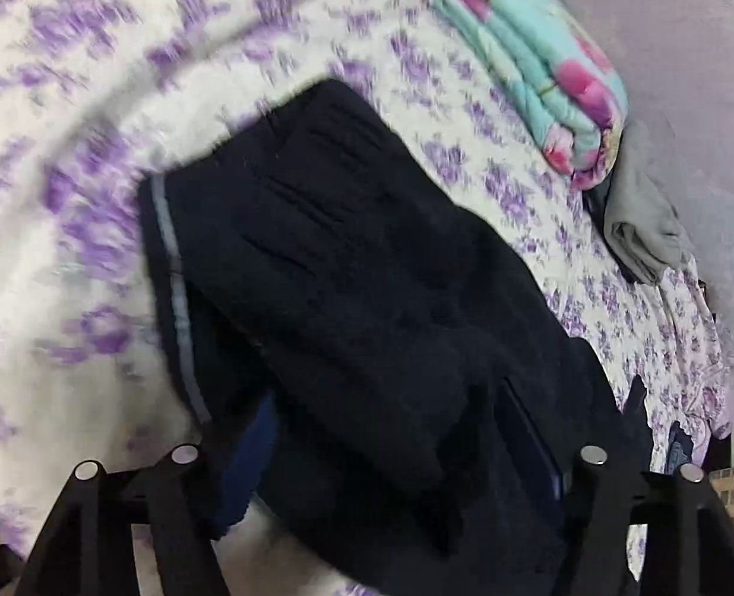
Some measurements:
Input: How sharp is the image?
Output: Somewhat blurry, especially on the left.
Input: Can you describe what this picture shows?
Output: A wrist-camera view shows a dark garment lying on a white sheet with purple flowers, with a rolled floral blanket and a grey cloth near the top right and gripper fingers at the bottom.
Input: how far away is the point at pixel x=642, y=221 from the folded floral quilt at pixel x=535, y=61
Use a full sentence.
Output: Taking depth into account, the folded floral quilt at pixel x=535, y=61 and the point at pixel x=642, y=221 are 28.5 cm apart.
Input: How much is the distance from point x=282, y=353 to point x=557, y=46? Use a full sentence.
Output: The segment joining point x=282, y=353 and point x=557, y=46 has a length of 46.4 cm.
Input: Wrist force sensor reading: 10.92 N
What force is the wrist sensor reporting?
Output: 10.92 N
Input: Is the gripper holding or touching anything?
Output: Its fingers are open over the dark garment, and it isn't clear whether they are touching it.
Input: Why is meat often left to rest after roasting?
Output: Resting helps the meat hold on to its juices when it is cut.
